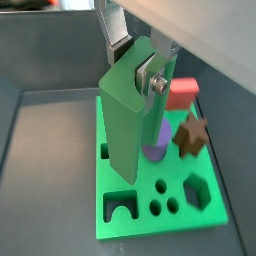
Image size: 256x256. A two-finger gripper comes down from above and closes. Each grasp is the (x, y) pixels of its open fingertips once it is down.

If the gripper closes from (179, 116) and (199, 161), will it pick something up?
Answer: Yes

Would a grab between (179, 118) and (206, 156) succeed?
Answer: Yes

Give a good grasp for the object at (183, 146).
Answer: [[175, 124], [207, 153]]

